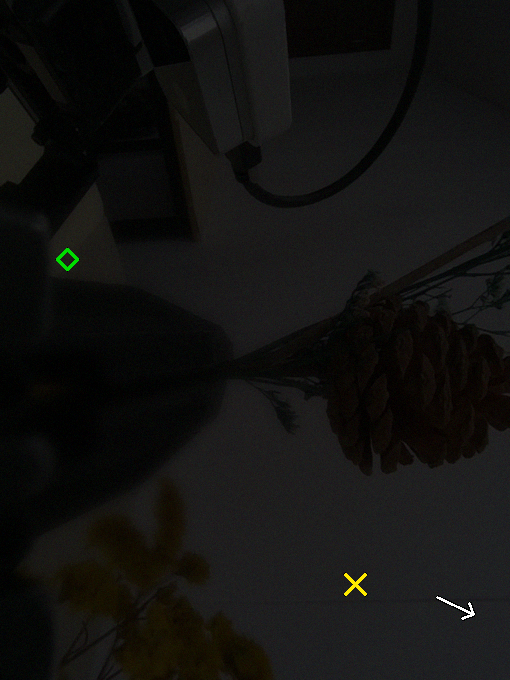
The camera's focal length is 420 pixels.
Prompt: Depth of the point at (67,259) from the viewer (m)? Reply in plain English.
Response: The camera sees the point at (67,259) at a depth of 0.58 m.

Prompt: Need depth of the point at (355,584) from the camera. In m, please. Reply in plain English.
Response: The point at (355,584) has a depth from the camera of 0.59 m.

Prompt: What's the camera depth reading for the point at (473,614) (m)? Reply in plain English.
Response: Measured from the camera, the point at (473,614) is 0.54 m away.

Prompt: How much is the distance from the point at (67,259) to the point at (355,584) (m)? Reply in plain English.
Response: Measured point to point, the point at (67,259) and the point at (355,584) are 0.61 m apart.

